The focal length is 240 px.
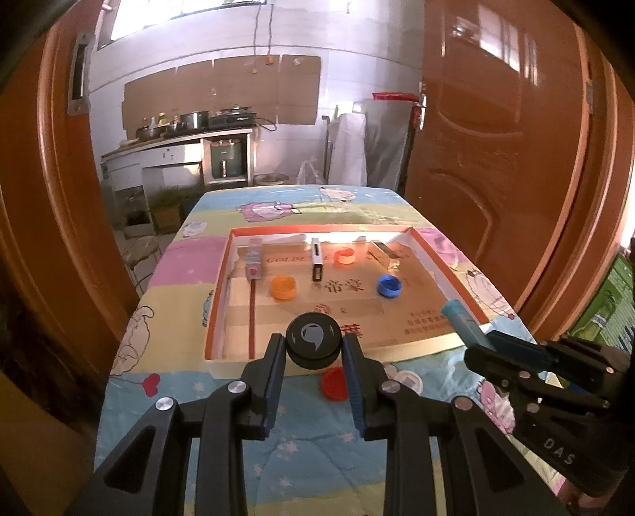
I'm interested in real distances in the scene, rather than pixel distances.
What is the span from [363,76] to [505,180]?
71.71 inches

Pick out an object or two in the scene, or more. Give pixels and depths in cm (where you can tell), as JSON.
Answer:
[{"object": "black round cap", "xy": [314, 338], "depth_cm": 12.0}, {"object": "white lighter", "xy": [316, 265], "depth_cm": 28.7}, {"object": "white cap", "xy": [409, 382]}, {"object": "shallow cardboard box", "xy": [222, 278], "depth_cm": 27.2}, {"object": "blue cap", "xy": [390, 285], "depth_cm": 29.7}, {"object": "gold lighter", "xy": [383, 252], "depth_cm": 33.9}]

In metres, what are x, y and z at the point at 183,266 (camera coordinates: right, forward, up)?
(-0.191, 0.320, 0.016)

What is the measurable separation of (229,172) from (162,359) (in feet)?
5.469

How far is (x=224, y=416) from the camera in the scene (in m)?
0.063

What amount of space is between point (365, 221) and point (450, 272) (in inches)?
8.46

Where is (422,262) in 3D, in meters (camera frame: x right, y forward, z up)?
(0.168, 0.353, 0.022)

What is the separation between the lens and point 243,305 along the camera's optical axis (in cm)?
26.5

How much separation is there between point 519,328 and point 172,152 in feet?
6.122

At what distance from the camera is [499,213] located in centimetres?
53.6

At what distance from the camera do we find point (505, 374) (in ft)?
0.331

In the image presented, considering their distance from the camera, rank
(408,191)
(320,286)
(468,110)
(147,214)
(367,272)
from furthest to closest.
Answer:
(147,214) → (408,191) → (468,110) → (367,272) → (320,286)

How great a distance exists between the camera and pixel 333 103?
1.694m

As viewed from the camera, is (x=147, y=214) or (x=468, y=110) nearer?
(x=468, y=110)

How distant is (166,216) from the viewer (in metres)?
1.584

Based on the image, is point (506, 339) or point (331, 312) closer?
point (506, 339)

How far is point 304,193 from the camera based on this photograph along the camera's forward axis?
57.7 centimetres

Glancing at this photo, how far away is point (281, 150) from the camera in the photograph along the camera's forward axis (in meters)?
1.871
